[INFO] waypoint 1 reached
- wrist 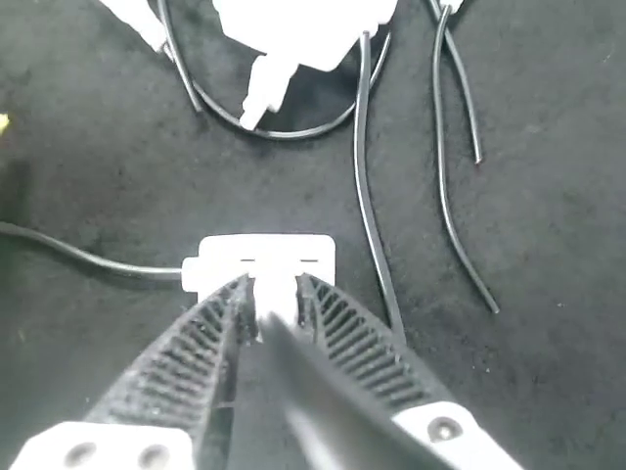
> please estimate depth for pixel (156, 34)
Approx. 0.177 m
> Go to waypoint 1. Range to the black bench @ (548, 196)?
Approx. 0.180 m
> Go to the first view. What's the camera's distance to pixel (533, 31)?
Approx. 0.189 m
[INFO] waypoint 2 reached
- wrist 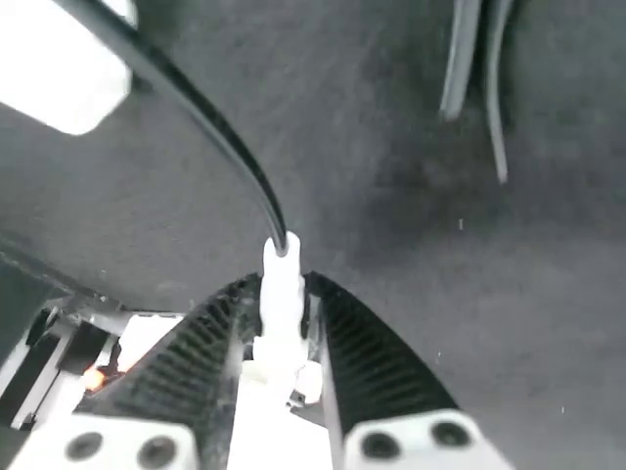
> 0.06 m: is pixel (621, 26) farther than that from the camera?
Yes
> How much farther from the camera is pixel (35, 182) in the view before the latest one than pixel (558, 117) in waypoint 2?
0.075 m
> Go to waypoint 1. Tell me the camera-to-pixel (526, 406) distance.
Approx. 0.169 m
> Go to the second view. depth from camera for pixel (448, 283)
Approx. 0.163 m
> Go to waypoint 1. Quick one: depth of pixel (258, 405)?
Approx. 0.169 m
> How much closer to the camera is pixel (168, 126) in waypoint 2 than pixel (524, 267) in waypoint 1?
0.046 m
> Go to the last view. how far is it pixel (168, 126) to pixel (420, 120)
Approx. 0.071 m
